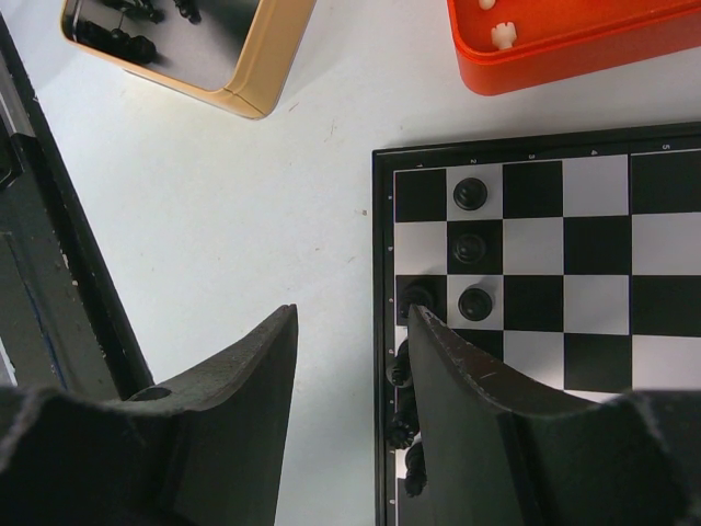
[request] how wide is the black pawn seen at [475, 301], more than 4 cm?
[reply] No
